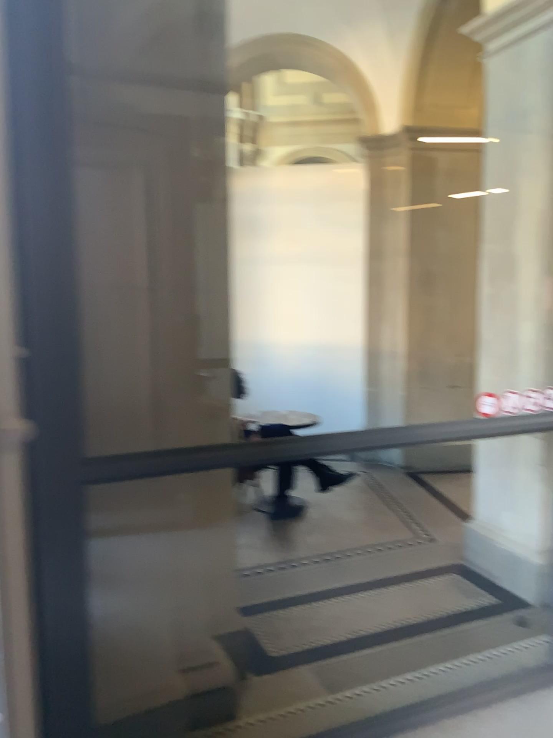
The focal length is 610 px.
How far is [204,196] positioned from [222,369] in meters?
0.70

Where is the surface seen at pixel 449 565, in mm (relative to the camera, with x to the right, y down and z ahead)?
(1085, 1272, 3812)

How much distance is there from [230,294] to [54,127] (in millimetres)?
1023

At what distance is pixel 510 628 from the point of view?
3.05 m

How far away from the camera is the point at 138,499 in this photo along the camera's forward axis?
2131mm

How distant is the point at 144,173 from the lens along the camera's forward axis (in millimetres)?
2021

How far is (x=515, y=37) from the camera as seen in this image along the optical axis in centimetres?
333

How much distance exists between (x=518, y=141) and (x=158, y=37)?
2.19 meters

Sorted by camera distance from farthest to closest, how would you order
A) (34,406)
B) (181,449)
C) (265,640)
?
(265,640)
(181,449)
(34,406)

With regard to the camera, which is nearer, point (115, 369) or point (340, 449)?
point (115, 369)

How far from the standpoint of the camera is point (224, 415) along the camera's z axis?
258 cm

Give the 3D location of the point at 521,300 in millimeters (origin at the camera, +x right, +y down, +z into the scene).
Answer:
(1403, -348, 3486)

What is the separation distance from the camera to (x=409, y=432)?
2299mm

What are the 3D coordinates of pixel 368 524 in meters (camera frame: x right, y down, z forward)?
(0.68, 1.20, 4.48)

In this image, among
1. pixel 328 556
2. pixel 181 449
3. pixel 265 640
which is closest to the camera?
pixel 181 449

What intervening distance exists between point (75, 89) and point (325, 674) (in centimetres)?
251

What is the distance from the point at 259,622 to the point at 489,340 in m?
2.06

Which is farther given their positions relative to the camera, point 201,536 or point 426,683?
point 426,683

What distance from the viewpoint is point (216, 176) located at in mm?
2416

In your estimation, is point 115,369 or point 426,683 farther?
point 426,683

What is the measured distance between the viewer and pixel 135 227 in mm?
2014

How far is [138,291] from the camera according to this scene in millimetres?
2039

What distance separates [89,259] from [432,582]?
2757mm
